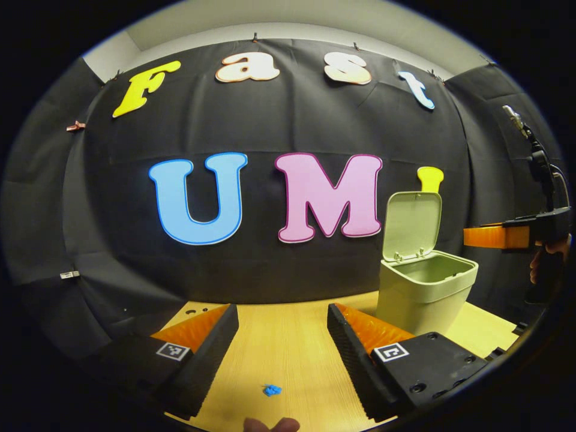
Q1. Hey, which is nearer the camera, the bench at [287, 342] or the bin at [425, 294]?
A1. The nearer one is the bin.

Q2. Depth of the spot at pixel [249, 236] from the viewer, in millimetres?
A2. 574 millimetres or so.

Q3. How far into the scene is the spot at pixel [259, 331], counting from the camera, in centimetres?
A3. Roughly 51.1 centimetres.

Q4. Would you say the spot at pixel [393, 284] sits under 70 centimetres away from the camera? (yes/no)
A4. yes

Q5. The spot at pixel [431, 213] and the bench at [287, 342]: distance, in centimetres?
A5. The distance is about 58.2 centimetres.

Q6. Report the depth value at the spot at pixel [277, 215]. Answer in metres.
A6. It's 0.572 metres away.

